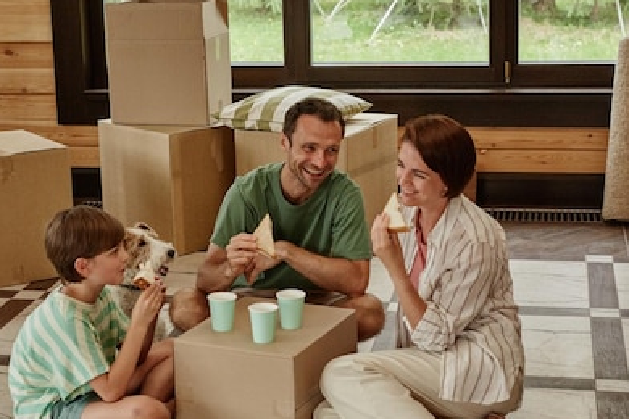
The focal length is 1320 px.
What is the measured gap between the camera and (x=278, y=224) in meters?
3.57

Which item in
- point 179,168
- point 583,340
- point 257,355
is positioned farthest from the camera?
point 179,168

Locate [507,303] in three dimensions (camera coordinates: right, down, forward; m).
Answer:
(0.45, 0.22, 3.10)

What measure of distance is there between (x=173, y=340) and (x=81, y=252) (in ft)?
1.28

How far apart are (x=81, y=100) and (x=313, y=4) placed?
110cm

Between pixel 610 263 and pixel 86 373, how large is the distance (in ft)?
7.48

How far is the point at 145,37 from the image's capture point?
192 inches

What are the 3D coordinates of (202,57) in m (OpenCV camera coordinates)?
(-0.41, -0.56, 4.85)

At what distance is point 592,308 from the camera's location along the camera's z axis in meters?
4.19

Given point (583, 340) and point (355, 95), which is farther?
point (355, 95)

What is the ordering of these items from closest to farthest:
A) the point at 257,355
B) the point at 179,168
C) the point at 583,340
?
the point at 257,355, the point at 583,340, the point at 179,168

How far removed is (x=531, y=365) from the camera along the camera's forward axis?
146 inches

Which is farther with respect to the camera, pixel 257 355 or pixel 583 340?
pixel 583 340

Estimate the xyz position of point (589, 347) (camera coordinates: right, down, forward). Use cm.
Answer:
(79, 40, 383)

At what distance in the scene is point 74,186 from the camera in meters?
5.86

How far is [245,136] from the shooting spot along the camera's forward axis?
4.94 metres

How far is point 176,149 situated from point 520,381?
2.06 meters

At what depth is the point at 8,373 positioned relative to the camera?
11.2ft

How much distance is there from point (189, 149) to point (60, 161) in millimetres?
513

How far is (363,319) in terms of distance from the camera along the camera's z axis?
3.66 metres

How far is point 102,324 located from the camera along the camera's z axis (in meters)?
3.20

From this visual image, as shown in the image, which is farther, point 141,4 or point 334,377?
point 141,4

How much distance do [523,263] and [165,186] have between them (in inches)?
52.2
